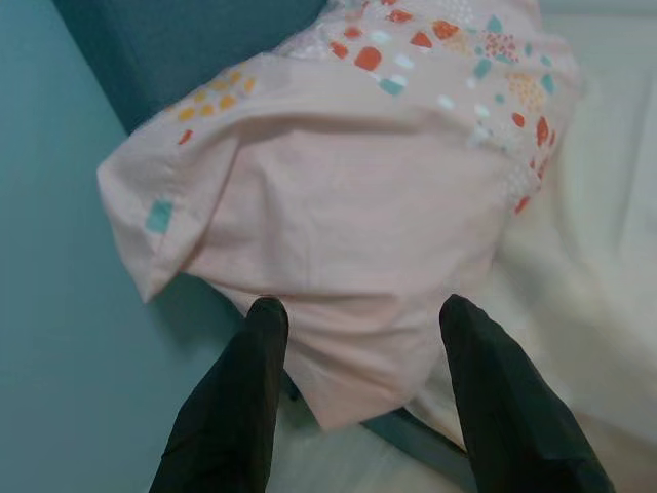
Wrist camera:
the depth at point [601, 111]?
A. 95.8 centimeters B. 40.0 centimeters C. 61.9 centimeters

C.

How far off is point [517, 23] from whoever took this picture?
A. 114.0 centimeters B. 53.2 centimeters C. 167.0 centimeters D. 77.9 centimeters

B.

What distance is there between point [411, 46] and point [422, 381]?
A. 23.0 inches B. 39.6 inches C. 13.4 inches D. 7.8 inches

C.

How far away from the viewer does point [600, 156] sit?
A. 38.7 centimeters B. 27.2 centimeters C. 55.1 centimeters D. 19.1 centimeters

C.

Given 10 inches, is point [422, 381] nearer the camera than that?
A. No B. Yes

A.

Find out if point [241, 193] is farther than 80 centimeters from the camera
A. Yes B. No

B.

